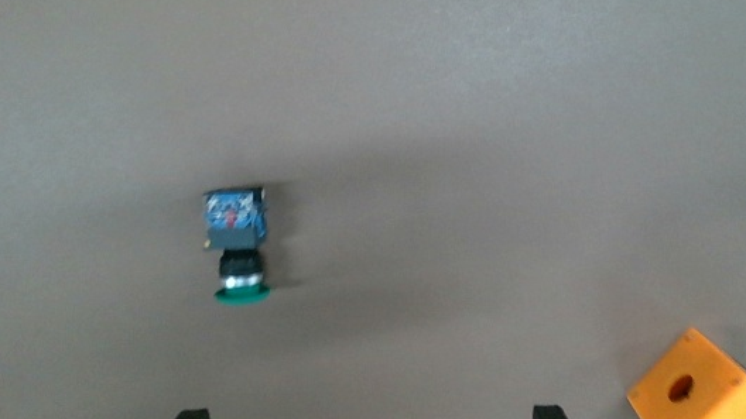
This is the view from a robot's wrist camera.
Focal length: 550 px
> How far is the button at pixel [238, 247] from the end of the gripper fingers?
239 mm.
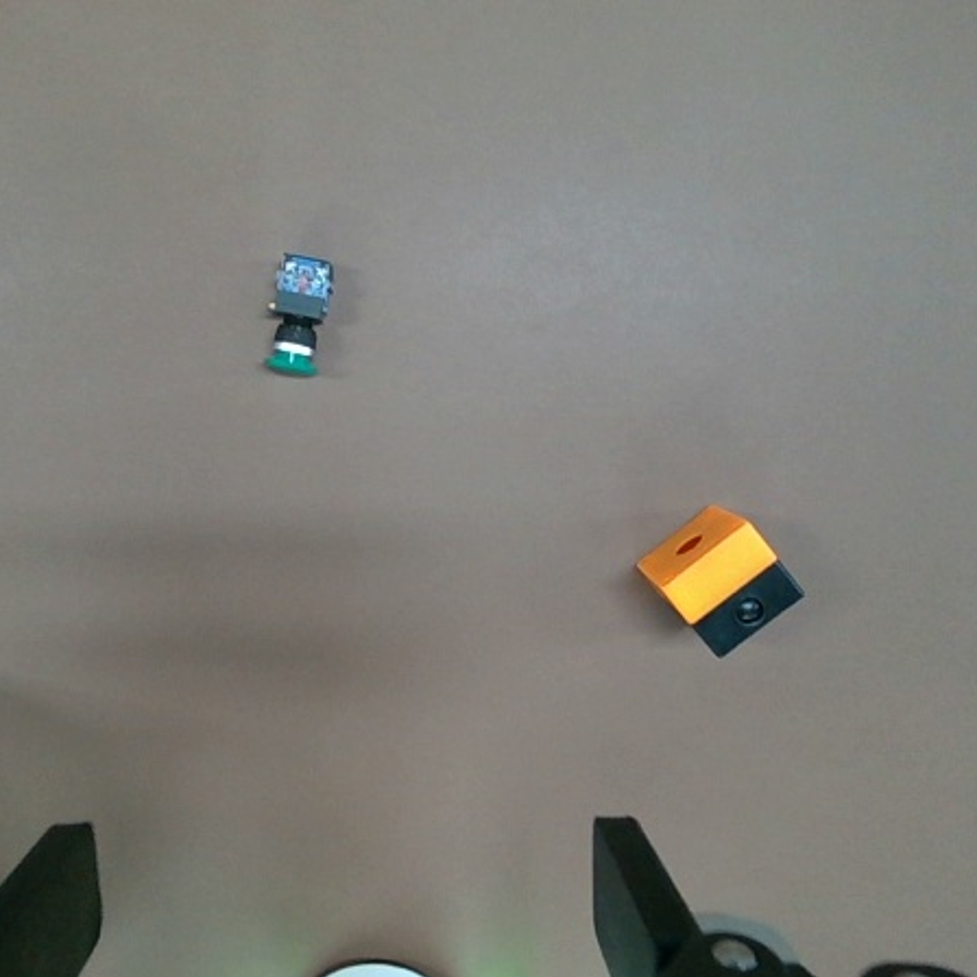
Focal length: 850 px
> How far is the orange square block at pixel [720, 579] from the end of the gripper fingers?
446 mm.
